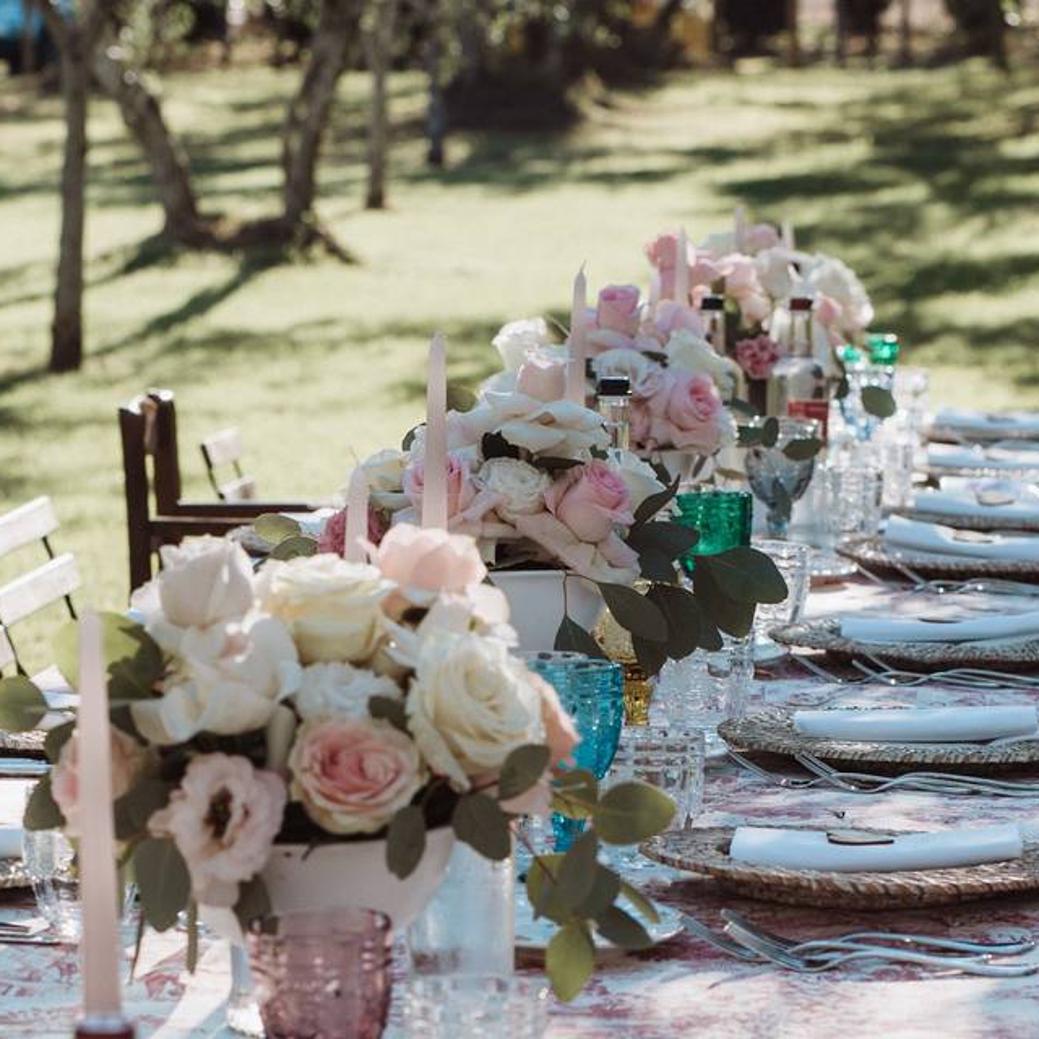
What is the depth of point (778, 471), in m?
4.172
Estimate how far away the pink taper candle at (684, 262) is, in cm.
459.2
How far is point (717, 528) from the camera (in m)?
3.451
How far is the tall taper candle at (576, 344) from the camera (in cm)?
323.4
